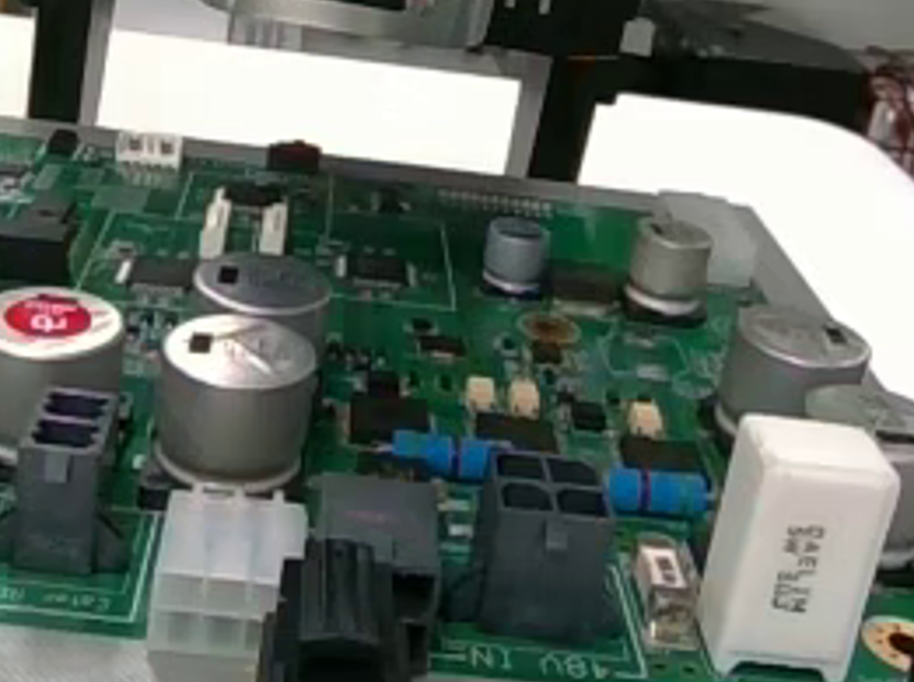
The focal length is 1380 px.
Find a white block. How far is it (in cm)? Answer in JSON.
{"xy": [803, 543], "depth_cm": 13.7}
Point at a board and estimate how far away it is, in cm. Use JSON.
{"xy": [372, 323], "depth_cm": 21.2}
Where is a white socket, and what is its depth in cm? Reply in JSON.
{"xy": [229, 564], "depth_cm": 13.5}
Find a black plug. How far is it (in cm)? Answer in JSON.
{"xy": [344, 645], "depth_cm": 11.4}
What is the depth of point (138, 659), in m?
0.13
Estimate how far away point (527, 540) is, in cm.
14.1
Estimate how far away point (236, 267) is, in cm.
18.5
